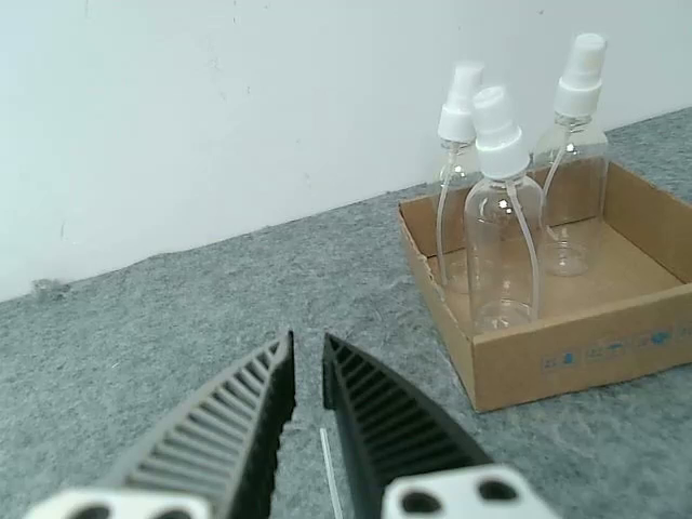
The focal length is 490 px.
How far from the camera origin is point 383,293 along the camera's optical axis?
0.360 meters

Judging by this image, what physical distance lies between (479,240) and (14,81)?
14.82 inches

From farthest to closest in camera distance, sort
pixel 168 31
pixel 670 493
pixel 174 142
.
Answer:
pixel 174 142, pixel 168 31, pixel 670 493

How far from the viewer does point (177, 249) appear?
0.481m

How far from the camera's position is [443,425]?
0.090 m

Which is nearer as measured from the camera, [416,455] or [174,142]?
[416,455]

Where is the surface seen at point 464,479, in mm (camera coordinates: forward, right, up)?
(75, 18, -33)

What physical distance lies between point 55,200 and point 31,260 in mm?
66

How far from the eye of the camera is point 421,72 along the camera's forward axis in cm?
44.5

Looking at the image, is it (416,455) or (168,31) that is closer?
(416,455)

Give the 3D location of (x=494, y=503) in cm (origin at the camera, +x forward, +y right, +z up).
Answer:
(7.2, 2.2, -3.5)

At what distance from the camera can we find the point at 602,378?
0.250 meters

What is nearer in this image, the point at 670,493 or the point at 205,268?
the point at 670,493

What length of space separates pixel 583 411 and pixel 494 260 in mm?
88

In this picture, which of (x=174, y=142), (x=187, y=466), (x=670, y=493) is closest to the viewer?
(x=187, y=466)

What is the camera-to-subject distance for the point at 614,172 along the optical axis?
0.350 meters

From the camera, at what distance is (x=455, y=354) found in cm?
26.8

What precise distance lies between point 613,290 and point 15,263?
0.497 metres

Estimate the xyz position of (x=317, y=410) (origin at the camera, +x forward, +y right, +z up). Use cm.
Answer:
(28.1, -1.5, -8.6)

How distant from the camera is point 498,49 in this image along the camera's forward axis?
44.9 cm

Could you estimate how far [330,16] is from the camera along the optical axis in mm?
407

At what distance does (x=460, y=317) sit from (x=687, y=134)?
34.4 centimetres

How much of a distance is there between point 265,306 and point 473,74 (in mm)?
219
